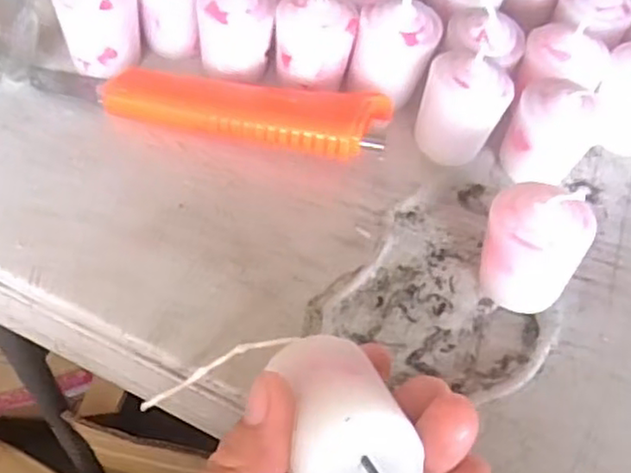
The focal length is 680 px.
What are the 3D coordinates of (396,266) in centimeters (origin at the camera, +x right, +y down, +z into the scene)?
(3.5, 1.3, 29.6)

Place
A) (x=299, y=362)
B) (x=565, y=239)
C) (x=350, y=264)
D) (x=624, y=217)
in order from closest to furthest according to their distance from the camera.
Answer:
(x=299, y=362), (x=565, y=239), (x=350, y=264), (x=624, y=217)

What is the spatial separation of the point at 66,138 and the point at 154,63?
67 millimetres

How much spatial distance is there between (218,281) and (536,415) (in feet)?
0.44

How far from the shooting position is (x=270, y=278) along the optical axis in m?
0.28

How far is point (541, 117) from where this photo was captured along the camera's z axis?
1.000 ft

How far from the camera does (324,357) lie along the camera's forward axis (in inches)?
7.96

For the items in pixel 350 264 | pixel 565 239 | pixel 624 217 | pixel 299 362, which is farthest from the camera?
pixel 624 217

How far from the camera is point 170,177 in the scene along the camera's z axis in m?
0.31

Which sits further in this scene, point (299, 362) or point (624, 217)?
point (624, 217)

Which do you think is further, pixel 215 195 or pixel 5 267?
pixel 215 195

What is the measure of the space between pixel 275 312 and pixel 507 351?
0.10 metres

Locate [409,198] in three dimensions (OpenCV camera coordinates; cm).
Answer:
(4.4, -1.8, 31.6)

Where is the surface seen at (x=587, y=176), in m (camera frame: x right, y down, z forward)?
(0.134, -0.030, 0.337)

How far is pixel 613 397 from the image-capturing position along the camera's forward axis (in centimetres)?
26.3

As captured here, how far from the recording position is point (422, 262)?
298 mm

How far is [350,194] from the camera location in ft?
1.02

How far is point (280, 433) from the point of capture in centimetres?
18.2

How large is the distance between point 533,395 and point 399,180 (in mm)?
115

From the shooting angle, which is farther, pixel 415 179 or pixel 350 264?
pixel 415 179

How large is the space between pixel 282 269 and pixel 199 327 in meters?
0.04

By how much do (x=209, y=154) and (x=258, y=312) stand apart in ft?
0.28

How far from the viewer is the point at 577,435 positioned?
253mm
